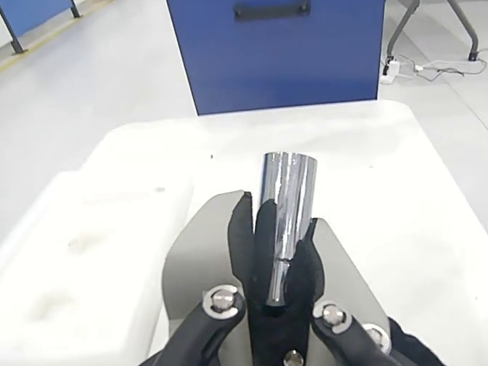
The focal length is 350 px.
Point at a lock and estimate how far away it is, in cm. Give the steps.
Position in the image: (288, 200)
Endpoints: (276, 306), (291, 152)
Apparent size = √((291 − 276)² + (306 − 152)²) = 155 px
Physical size ≈ 5.4 cm
Distance from the camera = focal length × physical size / apparent size = 350 × 5.4 / 155 = 12.2 cm
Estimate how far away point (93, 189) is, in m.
0.501
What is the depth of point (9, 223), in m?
1.482
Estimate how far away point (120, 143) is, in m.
0.655
